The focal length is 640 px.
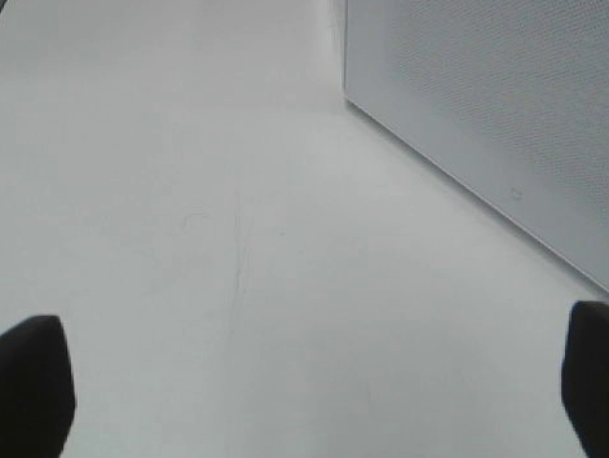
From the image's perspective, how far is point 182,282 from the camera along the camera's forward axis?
17.43 inches

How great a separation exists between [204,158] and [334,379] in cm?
21.8

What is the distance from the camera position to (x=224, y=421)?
0.380m

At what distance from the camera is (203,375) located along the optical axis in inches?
15.70

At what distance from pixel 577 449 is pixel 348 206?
8.64 inches

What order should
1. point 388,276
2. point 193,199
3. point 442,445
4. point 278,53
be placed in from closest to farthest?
1. point 442,445
2. point 388,276
3. point 193,199
4. point 278,53

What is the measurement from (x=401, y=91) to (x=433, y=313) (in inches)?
6.78

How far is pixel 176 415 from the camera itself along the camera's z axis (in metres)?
0.383

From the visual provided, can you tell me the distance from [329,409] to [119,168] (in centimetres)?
26.0

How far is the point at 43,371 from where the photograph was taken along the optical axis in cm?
11.1

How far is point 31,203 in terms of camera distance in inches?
19.45

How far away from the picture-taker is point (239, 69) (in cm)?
59.1

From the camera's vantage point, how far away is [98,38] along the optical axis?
62.9 centimetres

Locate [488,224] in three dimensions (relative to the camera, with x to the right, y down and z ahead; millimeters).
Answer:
(135, -3, 465)

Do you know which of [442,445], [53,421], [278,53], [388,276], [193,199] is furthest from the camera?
[278,53]

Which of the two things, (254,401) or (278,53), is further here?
(278,53)

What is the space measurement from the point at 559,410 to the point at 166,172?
0.328m

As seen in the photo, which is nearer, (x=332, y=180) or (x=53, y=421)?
(x=53, y=421)

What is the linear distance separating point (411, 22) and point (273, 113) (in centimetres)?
16.1

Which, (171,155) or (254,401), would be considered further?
(171,155)

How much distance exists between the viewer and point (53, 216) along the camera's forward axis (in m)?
0.485

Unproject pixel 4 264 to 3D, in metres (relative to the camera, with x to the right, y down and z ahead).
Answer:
(-0.209, 0.024, 0.458)

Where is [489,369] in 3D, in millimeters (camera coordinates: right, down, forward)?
(113, 86, 394)
